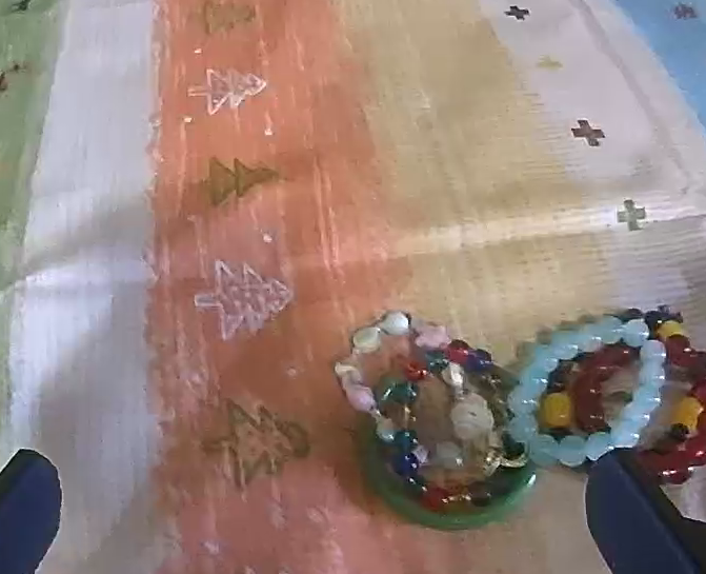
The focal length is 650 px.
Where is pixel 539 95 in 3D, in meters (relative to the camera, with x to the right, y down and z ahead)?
(0.108, -0.109, 0.351)

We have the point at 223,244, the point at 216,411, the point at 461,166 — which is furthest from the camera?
the point at 461,166

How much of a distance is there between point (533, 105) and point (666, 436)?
0.194m

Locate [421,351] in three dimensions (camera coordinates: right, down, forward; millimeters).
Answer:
(29, 27, 268)

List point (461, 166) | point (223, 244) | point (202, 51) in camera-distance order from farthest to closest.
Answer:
point (202, 51) > point (461, 166) > point (223, 244)

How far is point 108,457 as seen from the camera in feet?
0.780

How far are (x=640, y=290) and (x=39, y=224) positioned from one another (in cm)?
29.4

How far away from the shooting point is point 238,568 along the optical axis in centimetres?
21.8

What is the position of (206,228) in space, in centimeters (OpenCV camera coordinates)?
(-6.9, -2.8, 29.8)

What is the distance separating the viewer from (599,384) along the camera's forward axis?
26.2 centimetres

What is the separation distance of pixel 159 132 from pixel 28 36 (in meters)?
0.147

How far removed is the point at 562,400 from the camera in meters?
0.258

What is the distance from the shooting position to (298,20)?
38.0cm

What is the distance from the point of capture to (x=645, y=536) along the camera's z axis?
9.0 centimetres

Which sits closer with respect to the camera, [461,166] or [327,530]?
[327,530]

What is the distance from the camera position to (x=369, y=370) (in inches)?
10.45

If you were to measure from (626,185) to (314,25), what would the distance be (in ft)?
0.686

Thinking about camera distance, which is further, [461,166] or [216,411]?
[461,166]

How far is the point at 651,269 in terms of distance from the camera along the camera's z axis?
0.292 meters

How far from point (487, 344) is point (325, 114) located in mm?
153

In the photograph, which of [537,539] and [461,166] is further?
[461,166]

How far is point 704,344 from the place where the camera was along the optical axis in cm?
27.4

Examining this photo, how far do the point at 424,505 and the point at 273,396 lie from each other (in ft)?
0.245
